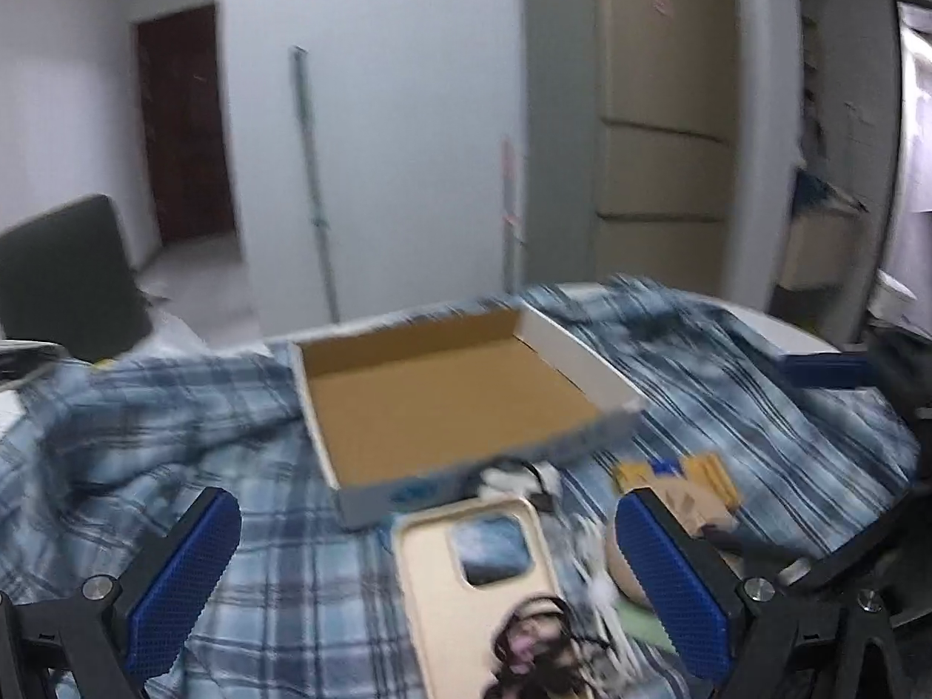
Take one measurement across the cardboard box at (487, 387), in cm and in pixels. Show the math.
Physical size ≈ 25.1 cm
Edge pixels: (313, 440), (599, 354)
Apparent size = sqrt((599 - 313)^2 + (440 - 354)^2) = 299 px
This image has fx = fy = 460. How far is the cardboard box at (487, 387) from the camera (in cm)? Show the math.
Distance = focal length * physical size / apparent size = 460 * 25.1 / 299 = 38.6 cm
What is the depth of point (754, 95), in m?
1.069
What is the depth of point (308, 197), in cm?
132.1
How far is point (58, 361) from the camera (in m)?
0.376
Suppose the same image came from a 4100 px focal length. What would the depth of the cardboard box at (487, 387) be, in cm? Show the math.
Distance = focal length * physical size / apparent size = 4100 * 25.1 / 299 = 344.2 cm
